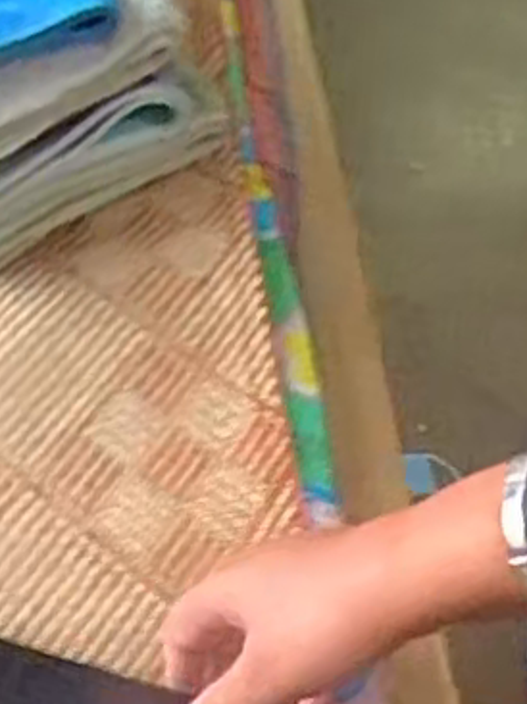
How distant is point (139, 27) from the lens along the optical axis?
0.583 meters

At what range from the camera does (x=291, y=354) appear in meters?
0.581

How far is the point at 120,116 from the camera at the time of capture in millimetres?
608

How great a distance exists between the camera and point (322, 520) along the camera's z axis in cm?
53.2

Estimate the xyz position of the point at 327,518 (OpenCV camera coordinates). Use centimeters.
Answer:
(3.0, 7.8, 53.3)

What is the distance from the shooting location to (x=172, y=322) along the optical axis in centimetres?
58.1

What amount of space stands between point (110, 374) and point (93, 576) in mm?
106

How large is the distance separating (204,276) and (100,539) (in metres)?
0.153

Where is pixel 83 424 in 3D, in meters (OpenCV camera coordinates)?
(-0.087, 0.035, 0.551)

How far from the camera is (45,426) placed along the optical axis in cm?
54.9

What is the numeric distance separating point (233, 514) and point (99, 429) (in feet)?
0.260

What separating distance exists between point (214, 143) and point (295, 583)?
307mm

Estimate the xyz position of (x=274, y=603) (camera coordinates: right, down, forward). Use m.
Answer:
(0.004, 0.093, 0.415)

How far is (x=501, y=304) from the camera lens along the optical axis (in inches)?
67.34

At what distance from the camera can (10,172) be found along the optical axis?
1.947 ft

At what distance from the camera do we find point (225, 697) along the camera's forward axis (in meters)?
0.412
